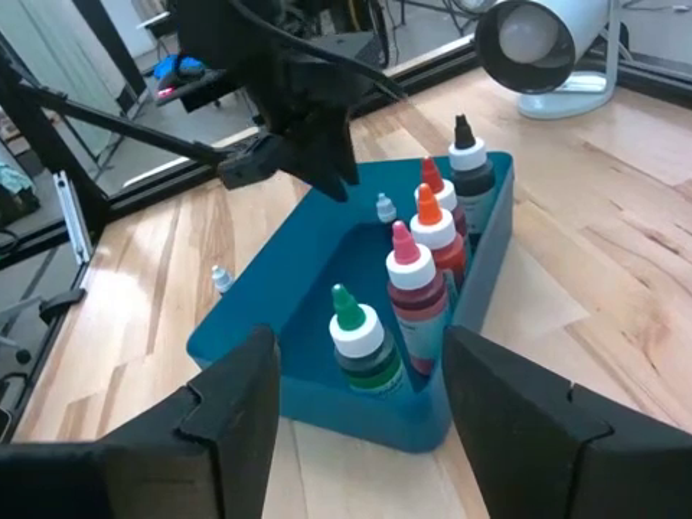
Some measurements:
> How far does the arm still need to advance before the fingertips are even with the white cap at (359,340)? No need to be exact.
Approx. 0.12 meters.
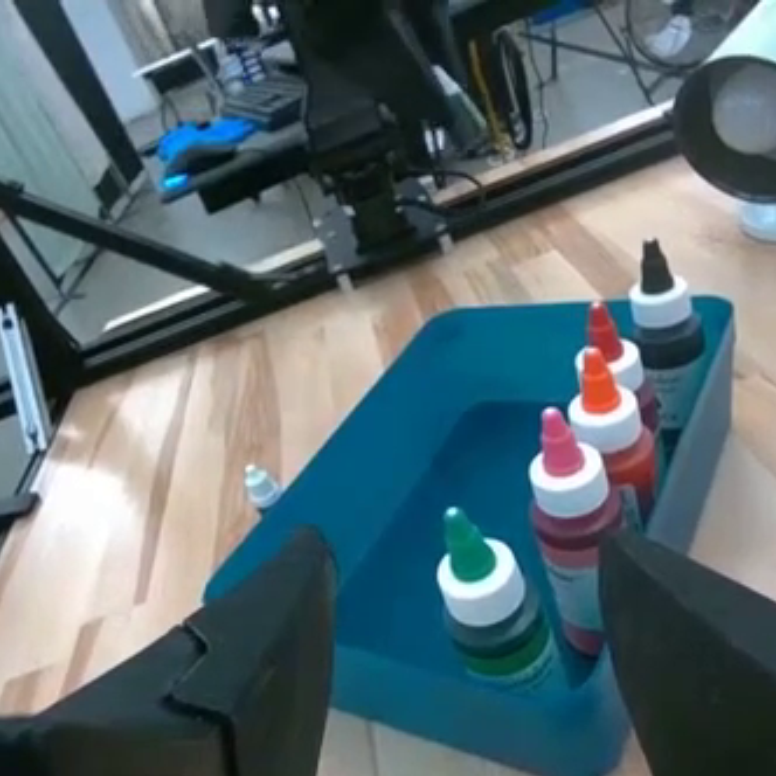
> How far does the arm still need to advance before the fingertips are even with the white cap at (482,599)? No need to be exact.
Approx. 0.12 meters.
